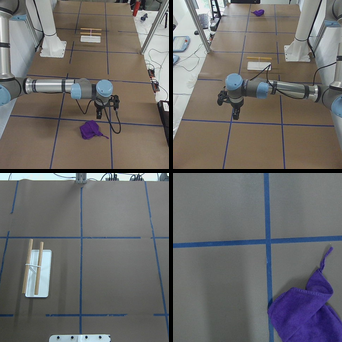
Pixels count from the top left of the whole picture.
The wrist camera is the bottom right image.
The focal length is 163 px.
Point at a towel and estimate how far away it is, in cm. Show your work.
Position in the image: (308, 317)
Opposite edges: (270, 305), (332, 295)
Apparent size = √((332 − 270)² + (305 − 295)²) = 63 px
Real size ≈ 11.3 cm
Distance from the camera = focal length × real size ÷ apparent size = 163 × 11.3 ÷ 63 = 29.2 cm
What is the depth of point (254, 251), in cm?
33.2
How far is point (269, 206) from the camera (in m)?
0.33
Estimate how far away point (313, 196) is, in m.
0.32
